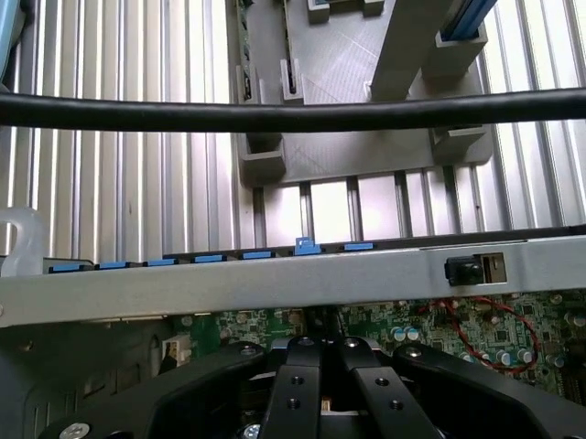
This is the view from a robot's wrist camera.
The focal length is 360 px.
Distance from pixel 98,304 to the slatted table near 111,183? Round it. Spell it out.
Twenty-two centimetres
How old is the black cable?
Can't tell from the photo.
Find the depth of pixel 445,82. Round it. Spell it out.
Thirty centimetres
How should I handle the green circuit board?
By its edges, avoiding the components.
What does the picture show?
A black gripper is over an open metal case with a green circuit board inside, next to a grey fixture on a ridged metal surface, with a black cable crossing the view.
